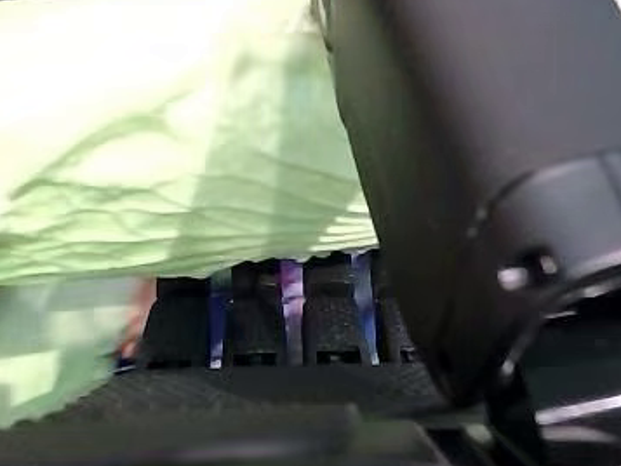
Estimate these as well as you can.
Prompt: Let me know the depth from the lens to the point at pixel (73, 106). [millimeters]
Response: 116

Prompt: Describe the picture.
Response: A close-up shows a crinkled, pale green, leaf-like thing beside a dark gripper part, with a black slotted surface below.

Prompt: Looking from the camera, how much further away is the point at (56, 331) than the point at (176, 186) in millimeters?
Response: 203

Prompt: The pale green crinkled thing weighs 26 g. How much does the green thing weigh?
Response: 26 g

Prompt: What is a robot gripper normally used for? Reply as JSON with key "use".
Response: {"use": "grasping and holding objects"}

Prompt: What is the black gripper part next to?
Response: a crinkled pale green thing

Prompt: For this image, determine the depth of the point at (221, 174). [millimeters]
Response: 120

